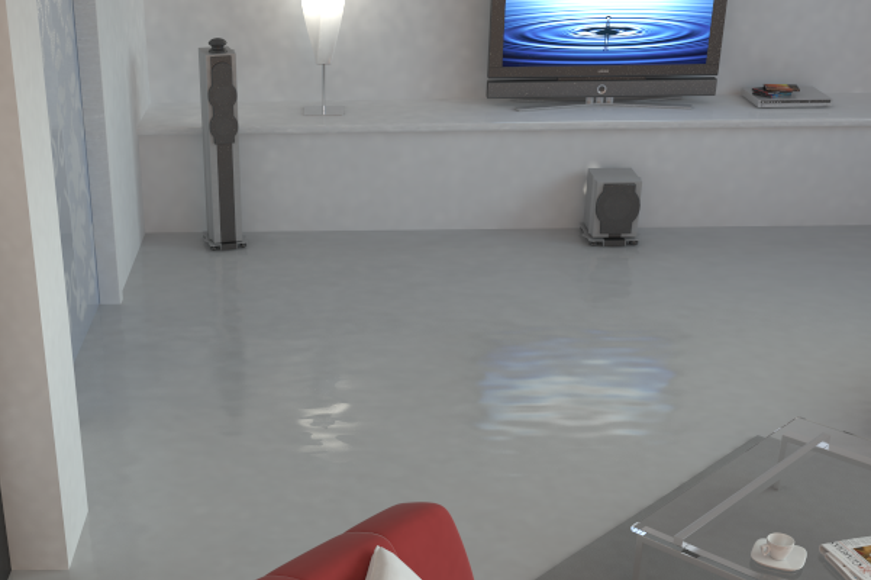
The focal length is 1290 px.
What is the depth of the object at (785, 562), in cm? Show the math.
Edge pixels: (751, 554), (807, 554)
Physical size ≈ 17.0 cm
Size in the image = 807 - 751 = 56 px
Distance = focal length × physical size / size in the image = 1290 × 17.0 / 56 = 391.6 cm
